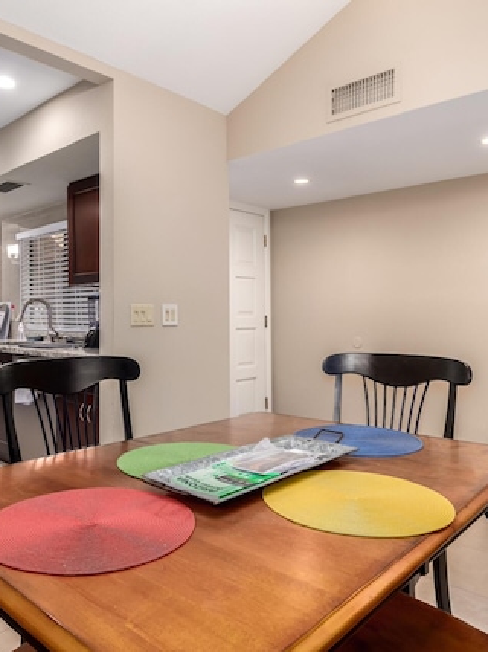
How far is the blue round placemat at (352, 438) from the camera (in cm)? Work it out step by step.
Edges: (294, 434), (422, 447)
Physical span ≈ 37.8 cm
Span in pixels = sqrt((422 - 294)^2 + (447 - 434)^2) = 129 px
Focal length ≈ 520 px
Distance from the camera = focal length * physical span / span in pixels = 520 * 37.8 / 129 = 152.4 cm
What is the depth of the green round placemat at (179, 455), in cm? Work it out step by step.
Edges: (127, 475), (225, 444)
Physical span ≈ 26.9 cm
Span in pixels = sqrt((225 - 127)^2 + (475 - 444)^2) = 103 px
Distance from the camera = focal length * physical span / span in pixels = 520 * 26.9 / 103 = 135.8 cm
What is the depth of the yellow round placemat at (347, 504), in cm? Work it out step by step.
Edges: (262, 495), (455, 512)
Physical span ≈ 37.5 cm
Span in pixels = sqrt((455 - 262)^2 + (512 - 495)^2) = 194 px
Distance from the camera = focal length * physical span / span in pixels = 520 * 37.5 / 194 = 100.5 cm
